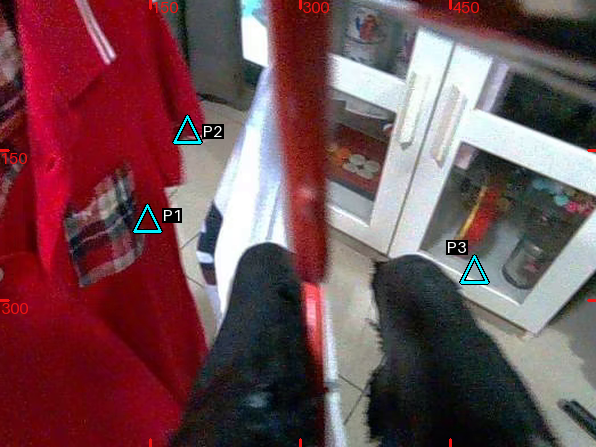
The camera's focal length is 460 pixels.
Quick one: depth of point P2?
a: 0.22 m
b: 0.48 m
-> b: 0.48 m
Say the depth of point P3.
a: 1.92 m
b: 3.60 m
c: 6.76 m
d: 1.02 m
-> d: 1.02 m
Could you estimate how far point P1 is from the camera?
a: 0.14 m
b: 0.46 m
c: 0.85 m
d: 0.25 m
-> b: 0.46 m
